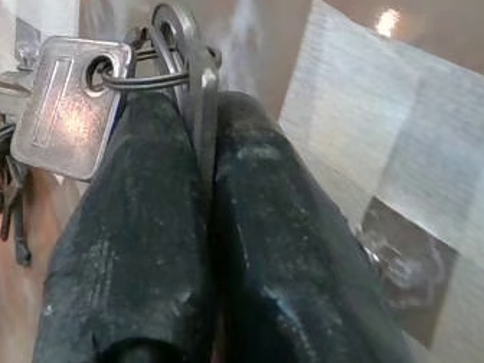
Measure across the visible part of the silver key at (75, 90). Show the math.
Actual size ≈ 2.6 cm
Edge pixels: (50, 170), (92, 40)
Size in the image = sqrt((92 - 50)^2 + (170 - 40)^2) = 137 px
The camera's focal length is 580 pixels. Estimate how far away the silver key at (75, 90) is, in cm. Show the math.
Depth = focal length * actual size / size in the image = 580 * 2.6 / 137 = 11.0 cm
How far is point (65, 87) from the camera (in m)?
0.109
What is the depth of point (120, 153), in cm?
7.3
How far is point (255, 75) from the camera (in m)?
0.162
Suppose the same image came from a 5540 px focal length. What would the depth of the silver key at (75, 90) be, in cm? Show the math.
Depth = focal length * actual size / size in the image = 5540 * 2.6 / 137 = 105.1 cm
